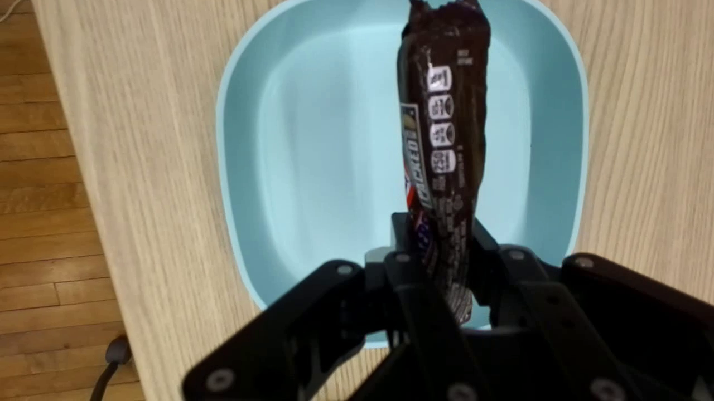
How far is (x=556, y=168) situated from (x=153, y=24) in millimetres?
225

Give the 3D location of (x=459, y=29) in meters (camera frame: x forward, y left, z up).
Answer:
(0.115, -0.028, 0.047)

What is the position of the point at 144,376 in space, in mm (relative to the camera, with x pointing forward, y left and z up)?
(248, 132, -110)

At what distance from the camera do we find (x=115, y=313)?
3.321 feet

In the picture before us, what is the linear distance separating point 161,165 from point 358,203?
0.109m

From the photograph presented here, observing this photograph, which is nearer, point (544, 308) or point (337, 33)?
point (544, 308)

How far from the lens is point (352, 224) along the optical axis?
0.780ft

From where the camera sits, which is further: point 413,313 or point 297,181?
point 297,181

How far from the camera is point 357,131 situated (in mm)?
225

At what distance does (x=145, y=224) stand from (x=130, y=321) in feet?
0.201

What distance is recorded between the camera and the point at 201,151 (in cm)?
22.0

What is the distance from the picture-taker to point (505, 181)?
0.242 m

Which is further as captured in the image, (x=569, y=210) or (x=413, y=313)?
(x=569, y=210)

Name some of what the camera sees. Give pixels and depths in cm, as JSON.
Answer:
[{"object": "dark brown wrapped candy bar", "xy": [446, 111], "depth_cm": 12.2}, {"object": "light teal dish", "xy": [318, 145], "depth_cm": 22.5}]

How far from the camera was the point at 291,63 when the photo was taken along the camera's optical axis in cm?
21.2

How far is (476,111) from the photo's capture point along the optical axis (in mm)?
124

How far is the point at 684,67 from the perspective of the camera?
24.0 cm

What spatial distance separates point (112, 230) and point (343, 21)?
0.550ft
